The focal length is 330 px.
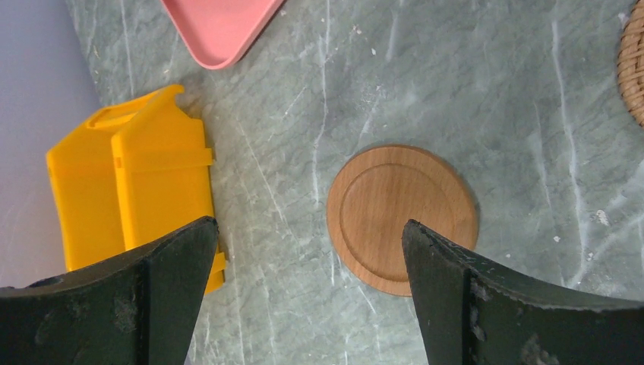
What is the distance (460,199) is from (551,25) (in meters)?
0.09

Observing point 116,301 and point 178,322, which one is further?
point 178,322

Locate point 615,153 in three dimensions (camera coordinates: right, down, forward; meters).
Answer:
(0.127, -0.013, 0.140)

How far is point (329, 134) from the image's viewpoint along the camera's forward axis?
0.704 feet

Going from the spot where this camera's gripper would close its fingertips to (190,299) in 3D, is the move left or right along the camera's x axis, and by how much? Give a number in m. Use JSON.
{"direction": "left", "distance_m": 0.042}

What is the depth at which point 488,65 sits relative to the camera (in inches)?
6.34

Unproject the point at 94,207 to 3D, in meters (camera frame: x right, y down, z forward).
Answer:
(-0.202, 0.020, 0.289)

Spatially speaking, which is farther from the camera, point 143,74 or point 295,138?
point 143,74

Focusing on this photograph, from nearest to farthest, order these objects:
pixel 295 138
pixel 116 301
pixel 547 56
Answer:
pixel 116 301, pixel 547 56, pixel 295 138

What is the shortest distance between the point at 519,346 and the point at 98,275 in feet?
0.31

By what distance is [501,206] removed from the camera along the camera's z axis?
0.17 meters

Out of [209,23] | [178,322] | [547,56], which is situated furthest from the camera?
[209,23]

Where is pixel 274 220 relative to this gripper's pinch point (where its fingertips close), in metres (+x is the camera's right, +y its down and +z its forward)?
(-0.029, 0.010, 0.101)

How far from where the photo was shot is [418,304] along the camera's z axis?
0.12 m

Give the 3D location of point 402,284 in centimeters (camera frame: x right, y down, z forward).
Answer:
(4.8, 5.9, 19.2)

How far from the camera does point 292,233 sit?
9.54 inches

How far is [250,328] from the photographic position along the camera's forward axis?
0.28 metres

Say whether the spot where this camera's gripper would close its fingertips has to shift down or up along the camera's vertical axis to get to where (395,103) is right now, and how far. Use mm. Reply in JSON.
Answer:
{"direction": "up", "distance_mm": 64}

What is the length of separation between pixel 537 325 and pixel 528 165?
0.12 m

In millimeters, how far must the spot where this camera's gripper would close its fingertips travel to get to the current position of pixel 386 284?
79

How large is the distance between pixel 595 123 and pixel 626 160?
0.064ft

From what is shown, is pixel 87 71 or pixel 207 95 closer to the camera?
pixel 207 95

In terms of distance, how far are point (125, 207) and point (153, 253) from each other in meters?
0.14

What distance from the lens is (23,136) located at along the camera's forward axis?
0.32m

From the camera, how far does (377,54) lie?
0.19 meters

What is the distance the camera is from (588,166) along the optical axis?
0.477 feet

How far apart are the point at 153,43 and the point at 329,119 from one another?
20.4 cm
